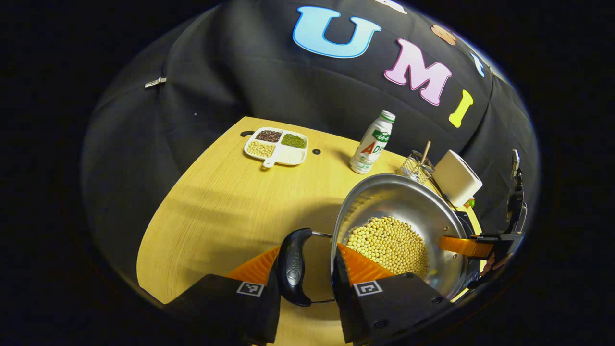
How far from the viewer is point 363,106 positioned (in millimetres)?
546

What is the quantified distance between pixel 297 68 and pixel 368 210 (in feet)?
1.83

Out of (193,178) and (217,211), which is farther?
(193,178)

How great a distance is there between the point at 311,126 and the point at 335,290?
0.62m

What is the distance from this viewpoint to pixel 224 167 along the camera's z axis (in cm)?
30.8

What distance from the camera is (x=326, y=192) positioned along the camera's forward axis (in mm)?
329

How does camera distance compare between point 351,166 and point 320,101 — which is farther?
point 320,101

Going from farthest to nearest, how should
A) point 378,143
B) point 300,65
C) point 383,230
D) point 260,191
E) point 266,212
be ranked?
point 300,65, point 378,143, point 260,191, point 266,212, point 383,230

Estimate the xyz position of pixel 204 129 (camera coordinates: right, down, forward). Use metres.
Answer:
(-0.438, -0.223, 0.524)

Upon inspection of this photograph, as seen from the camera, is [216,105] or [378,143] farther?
[216,105]

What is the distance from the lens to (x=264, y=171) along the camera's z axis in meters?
0.33

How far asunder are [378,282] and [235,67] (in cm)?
67.1

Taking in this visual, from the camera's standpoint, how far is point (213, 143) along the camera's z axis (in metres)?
0.36

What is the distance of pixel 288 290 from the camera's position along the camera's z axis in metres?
0.07

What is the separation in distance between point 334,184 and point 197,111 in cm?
61.5

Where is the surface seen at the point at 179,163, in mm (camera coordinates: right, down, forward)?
(-605, -67, 542)

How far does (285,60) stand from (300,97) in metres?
0.19

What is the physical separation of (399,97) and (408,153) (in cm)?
34.2

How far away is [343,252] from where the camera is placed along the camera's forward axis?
0.12 metres

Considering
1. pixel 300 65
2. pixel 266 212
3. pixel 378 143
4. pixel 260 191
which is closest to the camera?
pixel 266 212

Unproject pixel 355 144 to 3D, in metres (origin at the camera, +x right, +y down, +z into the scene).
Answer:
(0.185, -0.135, 0.558)

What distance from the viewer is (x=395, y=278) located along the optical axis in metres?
0.06

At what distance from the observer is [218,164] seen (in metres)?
0.31
